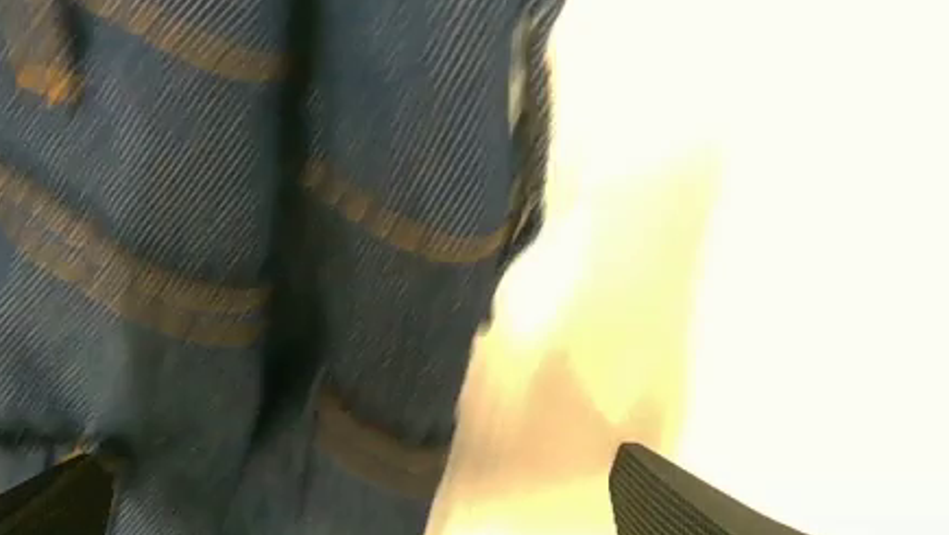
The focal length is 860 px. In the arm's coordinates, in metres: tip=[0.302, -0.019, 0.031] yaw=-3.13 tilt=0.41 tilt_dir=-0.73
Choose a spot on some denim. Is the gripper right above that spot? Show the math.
Denim: at (151, 162)
Where the gripper would land: (356, 468)
Gap right in the picture: about -0.024 m
Gap up in the picture: about 0.056 m
Picture right, in the arm's axes = (cos(yaw), sin(yaw)) = (cos(-3.13), sin(-3.13)) = (-1.000, -0.012)
Picture up, in the arm's axes = (-sin(yaw), cos(yaw)) = (0.012, -1.000)
Move = gap right * picture right + gap up * picture up = -0.024 * (-1.000, -0.012) + 0.056 * (0.012, -1.000) = (0.025, -0.056) m
Goal = tip + move = (0.302, -0.019) + (0.025, -0.056) = (0.327, -0.075) m
Length of the move = sqrt(0.025^2 + (-0.056)^2) = 0.061 m
Lined up (within 0.02 m)? 0.061 >= 0.02, so no
